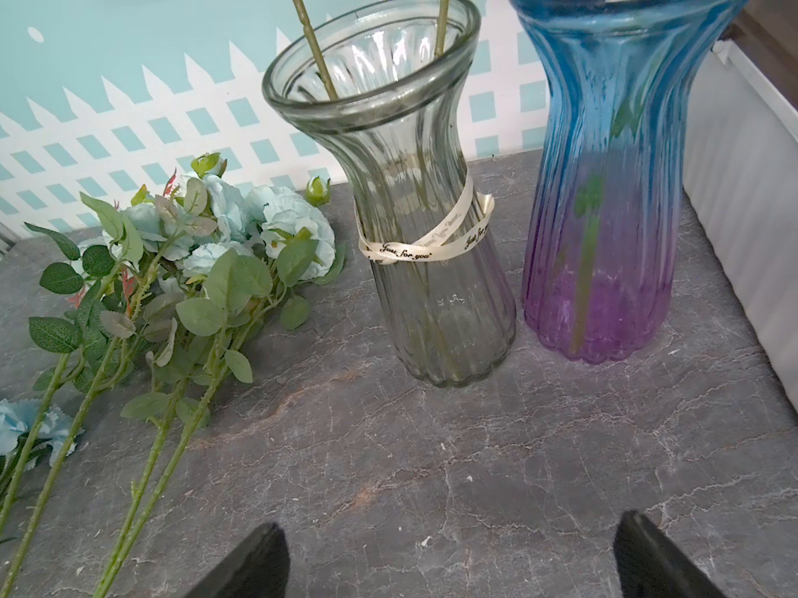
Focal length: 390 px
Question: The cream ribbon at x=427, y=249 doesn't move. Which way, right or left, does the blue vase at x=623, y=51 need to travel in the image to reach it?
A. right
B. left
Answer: B. left

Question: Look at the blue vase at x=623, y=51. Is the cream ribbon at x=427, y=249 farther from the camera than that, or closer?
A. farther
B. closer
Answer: A. farther

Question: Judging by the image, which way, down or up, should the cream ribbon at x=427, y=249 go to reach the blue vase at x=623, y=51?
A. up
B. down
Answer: A. up

